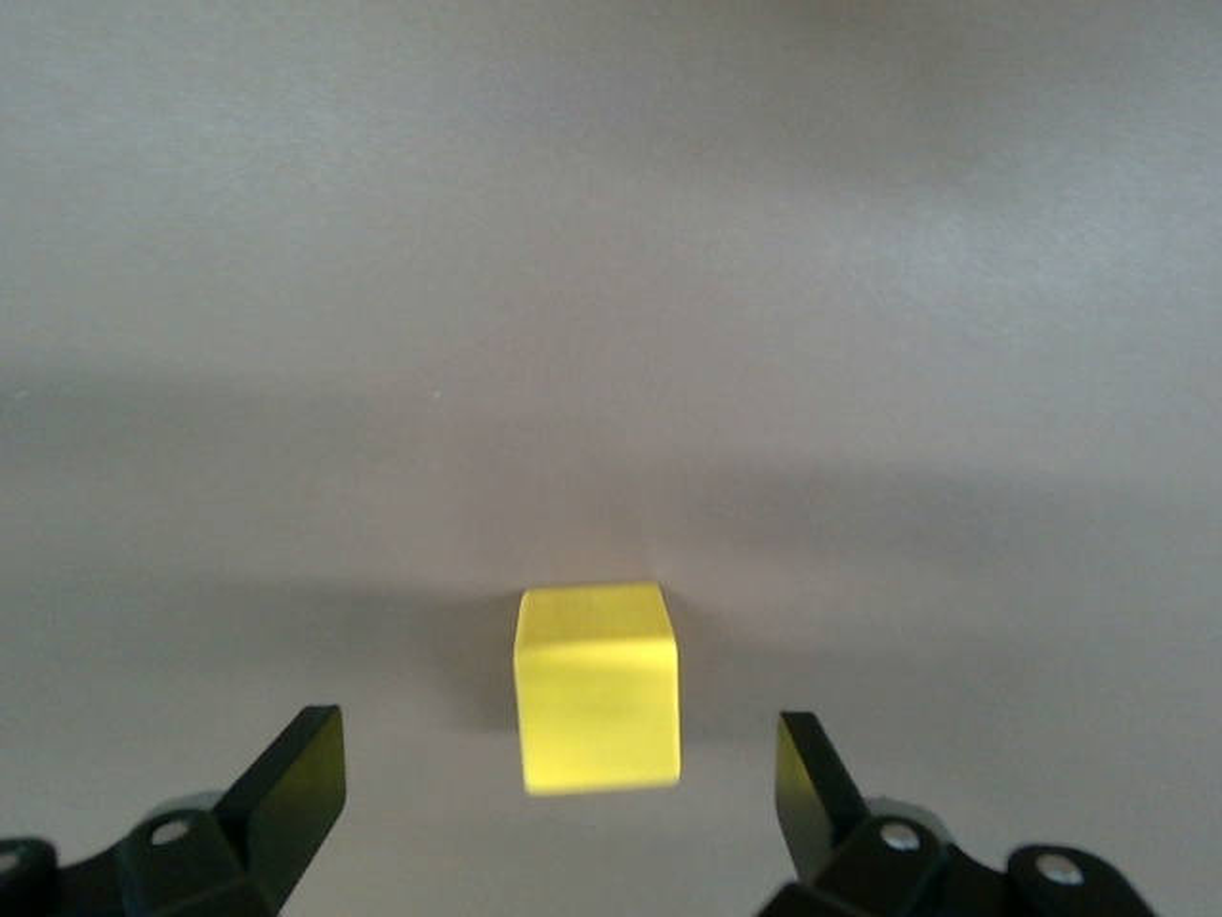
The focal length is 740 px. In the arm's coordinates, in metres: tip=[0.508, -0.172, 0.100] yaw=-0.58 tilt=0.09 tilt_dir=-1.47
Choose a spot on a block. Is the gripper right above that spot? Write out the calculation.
Block: pixel (596, 654)
Going straight down, the gripper lands at: (565, 573)
Gap right in the image ≈ 0.009 m
Gap up in the image ≈ -0.012 m
Image right, in the arm's axes = (cos(yaw), sin(yaw)) = (cos(-0.58), sin(-0.58)) = (0.836, -0.548)
Image up, in the arm's axes = (-sin(yaw), cos(yaw)) = (0.548, 0.836)
Move = gap right × image right + gap up × image up = 0.009 × (0.836, -0.548) + (-0.012) × (0.548, 0.836) = (0.001, -0.015) m
Goal = tip + move = (0.508, -0.172) + (0.001, -0.015) = (0.509, -0.187) m
Distance to move = √(0.001² + (-0.015)²) = 0.015 m
Lined up (within 0.02 m)? 0.015 < 0.02, so yes
